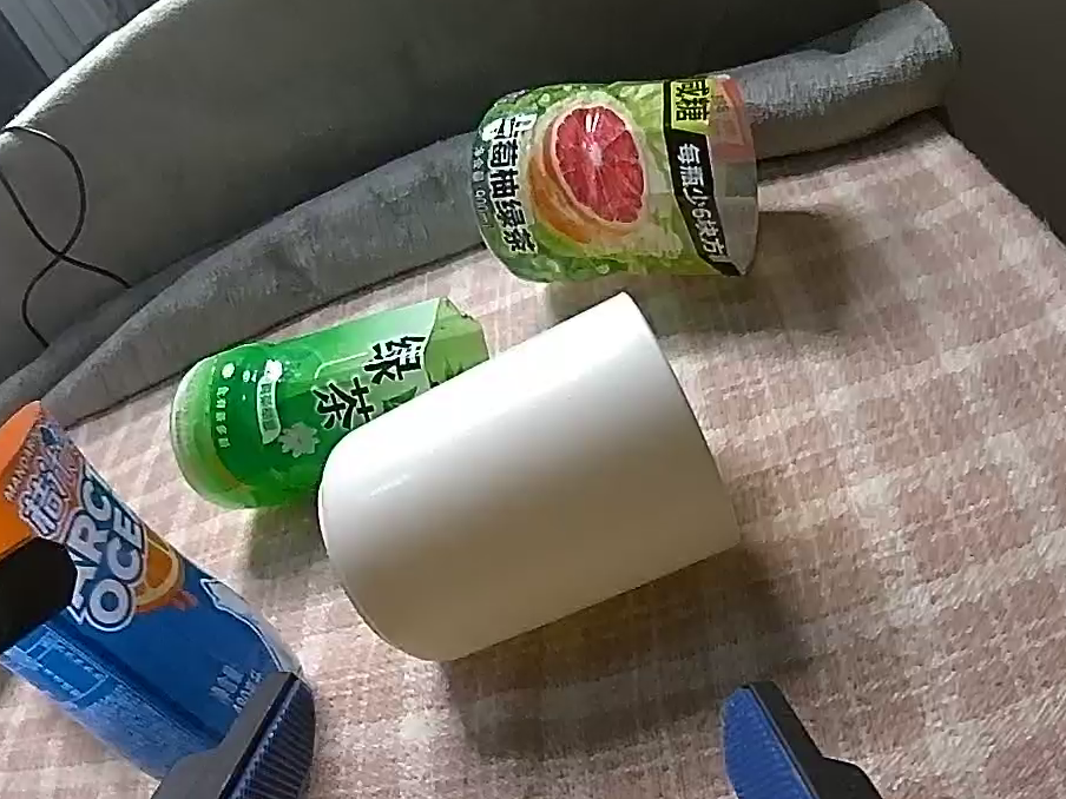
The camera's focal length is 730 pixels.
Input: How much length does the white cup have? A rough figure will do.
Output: 9cm
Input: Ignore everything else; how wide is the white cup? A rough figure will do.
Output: 7cm
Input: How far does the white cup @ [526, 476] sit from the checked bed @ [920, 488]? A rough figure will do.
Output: 12cm
